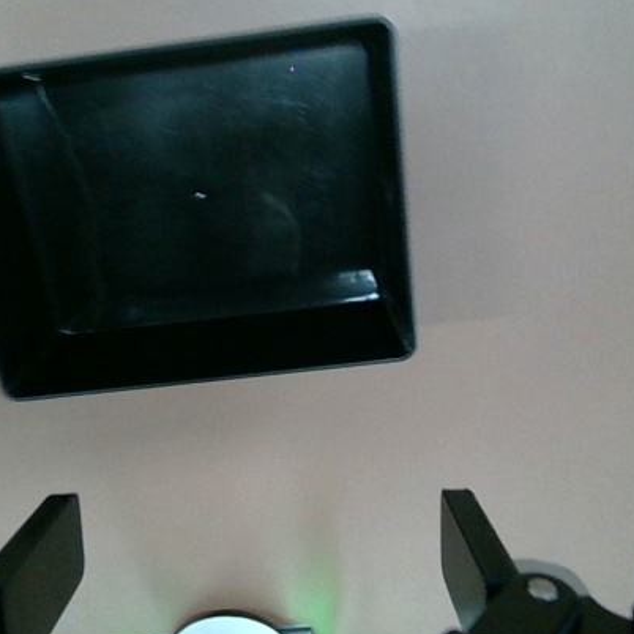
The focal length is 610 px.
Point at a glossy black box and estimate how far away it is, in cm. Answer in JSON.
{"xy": [174, 213], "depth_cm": 52.1}
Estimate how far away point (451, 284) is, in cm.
54.1
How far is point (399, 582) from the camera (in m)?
0.663
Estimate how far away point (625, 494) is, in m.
0.616
